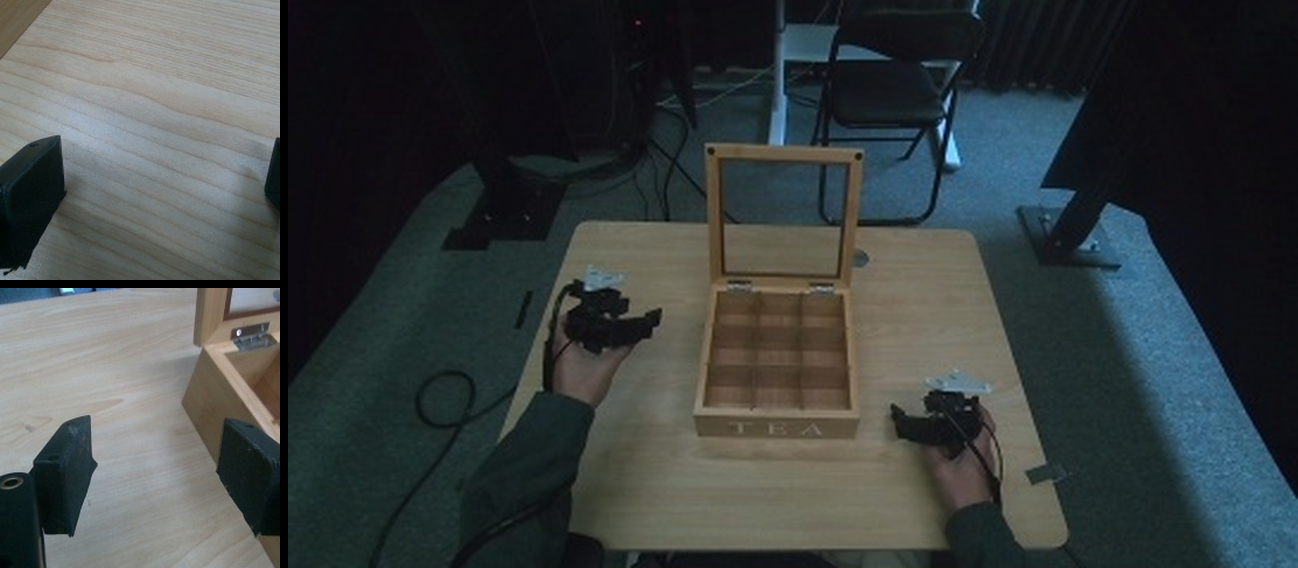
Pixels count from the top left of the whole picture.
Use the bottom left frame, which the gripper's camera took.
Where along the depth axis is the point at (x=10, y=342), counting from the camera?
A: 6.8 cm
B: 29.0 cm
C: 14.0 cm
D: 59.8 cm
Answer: B: 29.0 cm
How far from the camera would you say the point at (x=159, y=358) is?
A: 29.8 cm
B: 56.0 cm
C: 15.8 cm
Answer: A: 29.8 cm
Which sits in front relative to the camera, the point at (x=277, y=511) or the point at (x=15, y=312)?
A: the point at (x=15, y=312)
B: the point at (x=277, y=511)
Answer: B: the point at (x=277, y=511)
